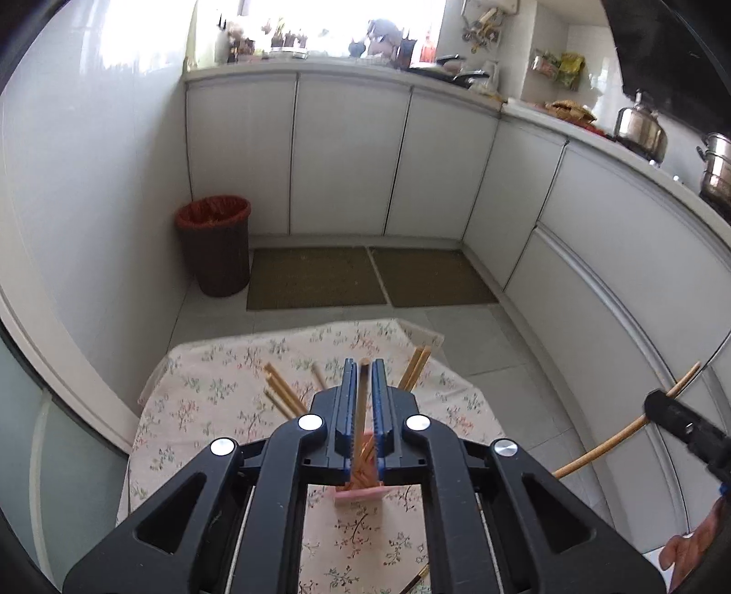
- Work out whether the pink perforated holder @ (359, 493) or the red liner @ (218, 208) is the more distant one.
= red liner
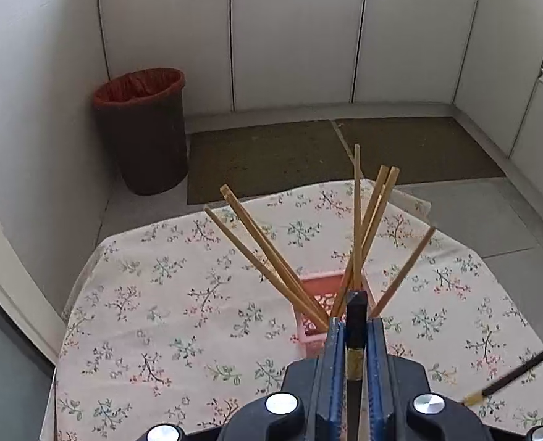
- Work out whether the brown waste bin @ (143, 130) or the floral cloth @ (161, 327) is the more distant one.
= brown waste bin
